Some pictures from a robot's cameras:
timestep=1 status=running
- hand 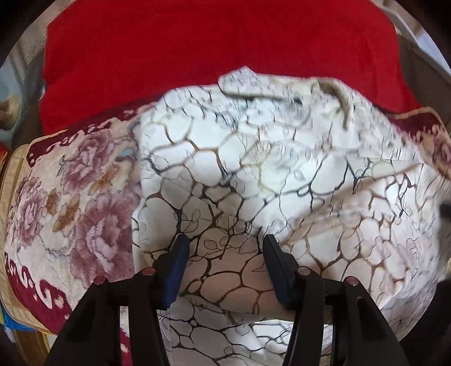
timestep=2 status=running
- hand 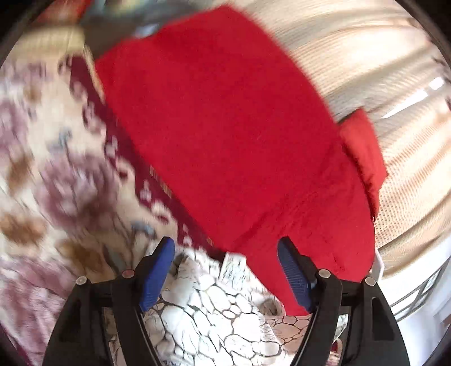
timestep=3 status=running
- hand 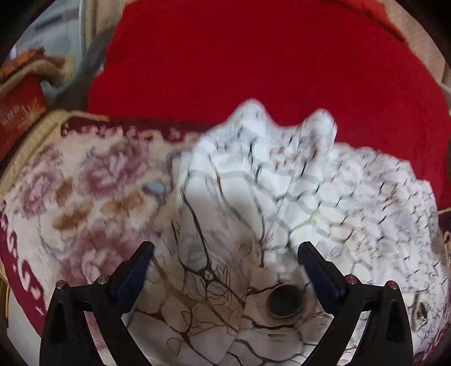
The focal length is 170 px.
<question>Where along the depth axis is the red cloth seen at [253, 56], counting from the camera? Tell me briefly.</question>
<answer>I'd say 32.6 centimeters.</answer>
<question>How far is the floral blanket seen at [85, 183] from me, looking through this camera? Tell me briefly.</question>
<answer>Close to 22.5 centimeters.</answer>
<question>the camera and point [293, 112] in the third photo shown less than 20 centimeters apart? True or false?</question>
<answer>false</answer>
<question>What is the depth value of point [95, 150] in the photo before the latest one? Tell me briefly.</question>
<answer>About 23.7 centimeters.</answer>
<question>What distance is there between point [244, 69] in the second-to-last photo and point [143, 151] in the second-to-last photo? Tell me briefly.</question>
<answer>About 38.1 centimeters, straight-line.</answer>
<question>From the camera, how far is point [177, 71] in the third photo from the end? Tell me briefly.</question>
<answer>That's 30.0 centimeters.</answer>
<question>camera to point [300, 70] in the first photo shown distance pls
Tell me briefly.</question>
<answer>Looks like 30.4 centimeters.</answer>
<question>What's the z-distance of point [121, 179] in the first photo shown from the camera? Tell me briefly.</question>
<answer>About 18.9 centimeters from the camera.</answer>
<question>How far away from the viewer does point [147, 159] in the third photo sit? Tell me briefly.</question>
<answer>Somewhere near 25.9 centimeters.</answer>
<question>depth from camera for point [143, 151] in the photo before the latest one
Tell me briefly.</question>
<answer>It's about 34.0 centimeters away.</answer>
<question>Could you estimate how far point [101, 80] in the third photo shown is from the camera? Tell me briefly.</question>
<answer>Its depth is about 39.0 centimeters.</answer>
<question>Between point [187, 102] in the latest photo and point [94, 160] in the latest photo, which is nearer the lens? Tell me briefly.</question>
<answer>Point [94, 160] in the latest photo, I think.</answer>
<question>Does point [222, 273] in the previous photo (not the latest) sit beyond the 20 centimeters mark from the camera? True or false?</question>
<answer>true</answer>
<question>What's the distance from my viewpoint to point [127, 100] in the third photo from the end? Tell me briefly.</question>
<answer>Looks like 30.8 centimeters.</answer>
